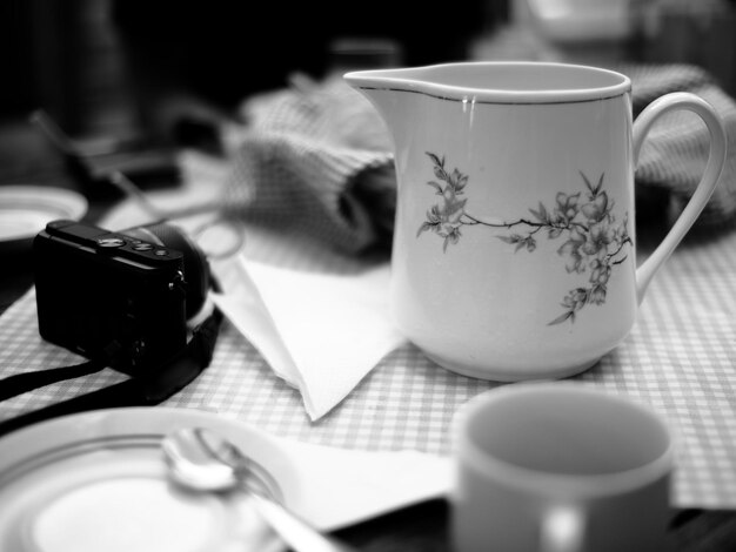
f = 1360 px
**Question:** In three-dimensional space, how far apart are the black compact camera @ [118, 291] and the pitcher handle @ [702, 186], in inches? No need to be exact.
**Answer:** About 11 in, straight-line.

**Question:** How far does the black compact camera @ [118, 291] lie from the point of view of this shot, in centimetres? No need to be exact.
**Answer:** That's 64 cm.

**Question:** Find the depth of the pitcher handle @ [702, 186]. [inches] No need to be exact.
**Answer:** Somewhere near 27 in.

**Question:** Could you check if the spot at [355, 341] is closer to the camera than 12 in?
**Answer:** No.

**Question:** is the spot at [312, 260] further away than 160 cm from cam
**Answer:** No.

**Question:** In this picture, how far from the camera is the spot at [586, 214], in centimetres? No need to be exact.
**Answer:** Roughly 63 cm.

